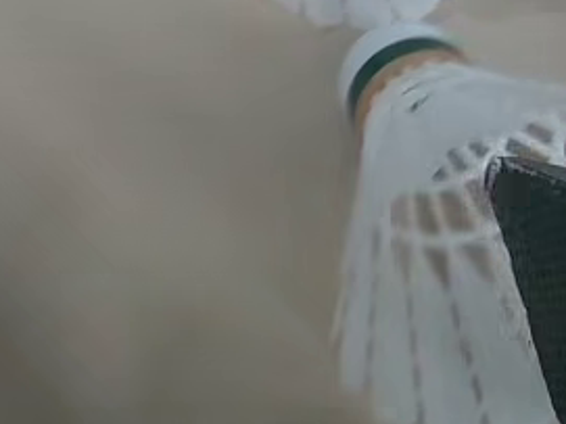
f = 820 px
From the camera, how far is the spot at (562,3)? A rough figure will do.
21 cm.
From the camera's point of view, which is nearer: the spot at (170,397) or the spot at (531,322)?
The spot at (531,322).
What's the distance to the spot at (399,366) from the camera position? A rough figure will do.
14 cm.
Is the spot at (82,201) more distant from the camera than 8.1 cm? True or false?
True.
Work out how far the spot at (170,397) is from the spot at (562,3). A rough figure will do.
14 cm.
